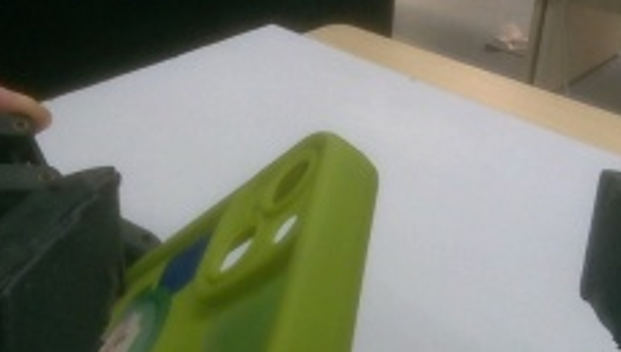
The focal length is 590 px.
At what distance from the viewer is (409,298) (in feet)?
1.004

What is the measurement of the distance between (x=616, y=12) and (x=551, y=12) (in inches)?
6.80

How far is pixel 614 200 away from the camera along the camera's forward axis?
93 millimetres

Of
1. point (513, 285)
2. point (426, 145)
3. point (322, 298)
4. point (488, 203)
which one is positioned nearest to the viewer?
point (322, 298)

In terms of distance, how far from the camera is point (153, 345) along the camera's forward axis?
0.133m

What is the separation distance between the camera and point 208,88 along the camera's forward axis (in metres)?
0.511

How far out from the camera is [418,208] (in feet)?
1.207

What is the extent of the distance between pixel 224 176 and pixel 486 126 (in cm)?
19.9

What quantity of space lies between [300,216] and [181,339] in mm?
37

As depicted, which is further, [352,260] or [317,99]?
[317,99]

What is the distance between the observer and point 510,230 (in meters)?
0.348

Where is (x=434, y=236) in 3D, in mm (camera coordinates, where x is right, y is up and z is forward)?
(71, -35, 345)

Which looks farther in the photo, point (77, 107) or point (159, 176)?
point (77, 107)

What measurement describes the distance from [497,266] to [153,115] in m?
0.289

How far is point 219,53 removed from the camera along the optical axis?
57.3cm

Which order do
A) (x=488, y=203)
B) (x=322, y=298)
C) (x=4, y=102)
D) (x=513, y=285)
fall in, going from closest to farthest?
(x=322, y=298) < (x=4, y=102) < (x=513, y=285) < (x=488, y=203)

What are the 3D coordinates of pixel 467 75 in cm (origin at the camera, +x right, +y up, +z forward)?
(14.9, 9.6, 56.6)

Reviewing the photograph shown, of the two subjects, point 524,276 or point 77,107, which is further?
point 77,107

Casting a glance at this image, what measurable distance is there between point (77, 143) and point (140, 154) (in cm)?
5.4

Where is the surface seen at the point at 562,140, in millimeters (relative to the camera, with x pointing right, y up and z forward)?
(180, 25, 426)

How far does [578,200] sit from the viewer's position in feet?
1.208

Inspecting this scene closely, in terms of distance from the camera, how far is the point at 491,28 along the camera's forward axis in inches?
92.30

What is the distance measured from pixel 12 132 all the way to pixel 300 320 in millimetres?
137
